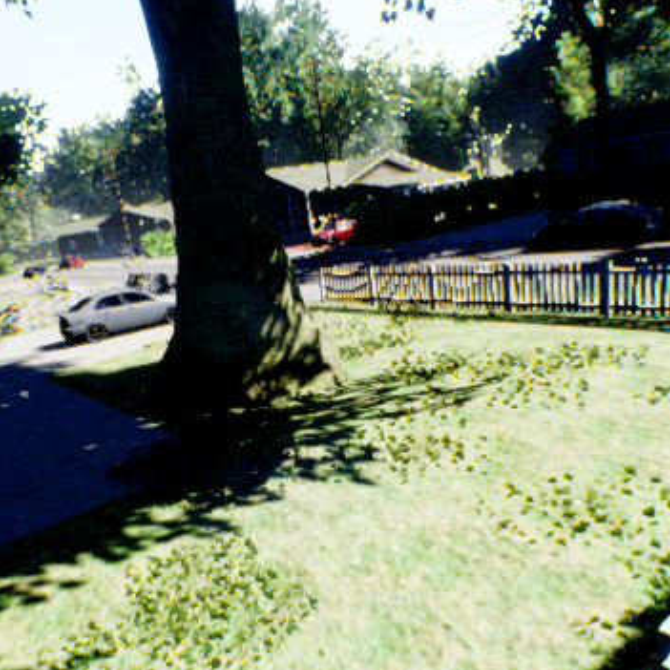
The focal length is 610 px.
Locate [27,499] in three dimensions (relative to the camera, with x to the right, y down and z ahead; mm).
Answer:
(-4709, 2518, 8719)

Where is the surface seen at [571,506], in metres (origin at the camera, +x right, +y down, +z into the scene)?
(2.60, 1.94, 6.94)

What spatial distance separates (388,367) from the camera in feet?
43.8

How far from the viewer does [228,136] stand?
449 inches

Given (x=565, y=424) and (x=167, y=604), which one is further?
(x=565, y=424)

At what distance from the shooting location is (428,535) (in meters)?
6.64

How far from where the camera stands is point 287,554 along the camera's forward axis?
6.53 metres

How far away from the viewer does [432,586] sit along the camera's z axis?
574cm

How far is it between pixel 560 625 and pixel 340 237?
46.4m

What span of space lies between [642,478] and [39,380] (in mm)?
15063

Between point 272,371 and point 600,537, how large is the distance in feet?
23.3

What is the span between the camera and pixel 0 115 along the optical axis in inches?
1524

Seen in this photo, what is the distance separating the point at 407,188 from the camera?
177ft

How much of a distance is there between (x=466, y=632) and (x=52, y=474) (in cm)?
736

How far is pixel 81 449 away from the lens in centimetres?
1060

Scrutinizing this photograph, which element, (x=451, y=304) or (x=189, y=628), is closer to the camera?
(x=189, y=628)

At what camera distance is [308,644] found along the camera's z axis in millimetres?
5101

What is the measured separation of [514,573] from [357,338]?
10847 mm

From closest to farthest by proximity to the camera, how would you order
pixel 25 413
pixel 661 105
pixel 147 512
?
pixel 147 512, pixel 25 413, pixel 661 105

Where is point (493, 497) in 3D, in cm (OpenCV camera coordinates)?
(185, 196, 733)

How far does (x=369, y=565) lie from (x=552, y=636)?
1.86 meters

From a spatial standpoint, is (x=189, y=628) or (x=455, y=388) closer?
(x=189, y=628)

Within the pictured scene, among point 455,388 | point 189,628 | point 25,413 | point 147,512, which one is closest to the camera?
point 189,628
